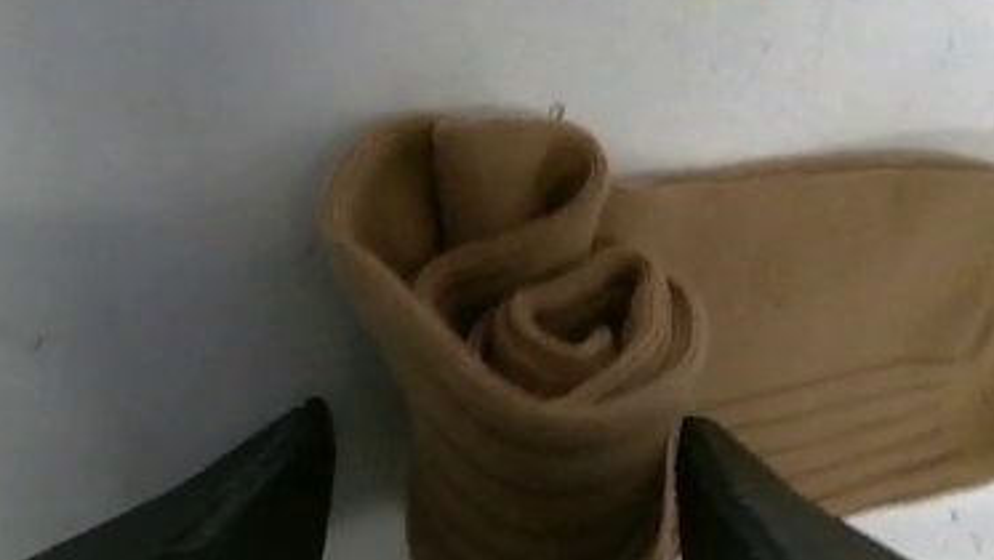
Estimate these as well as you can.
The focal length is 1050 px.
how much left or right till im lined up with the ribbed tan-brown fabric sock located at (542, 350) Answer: right 6mm
